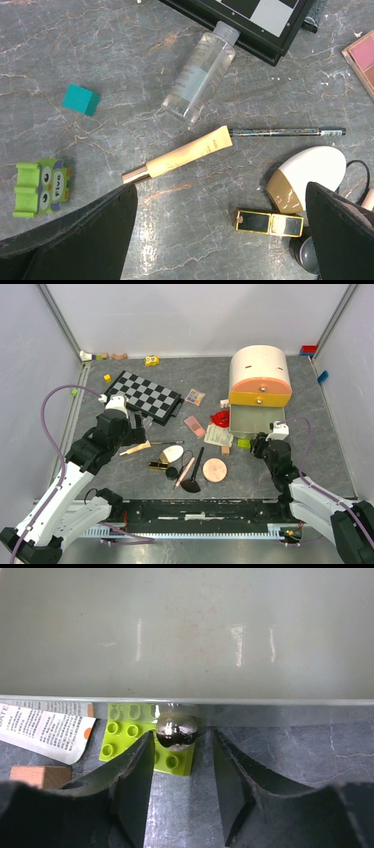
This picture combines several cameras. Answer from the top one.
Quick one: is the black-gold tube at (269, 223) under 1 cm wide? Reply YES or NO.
NO

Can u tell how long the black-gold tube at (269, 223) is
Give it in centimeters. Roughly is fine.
8

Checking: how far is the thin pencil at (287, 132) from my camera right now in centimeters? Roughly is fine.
34

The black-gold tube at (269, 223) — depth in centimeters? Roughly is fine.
32

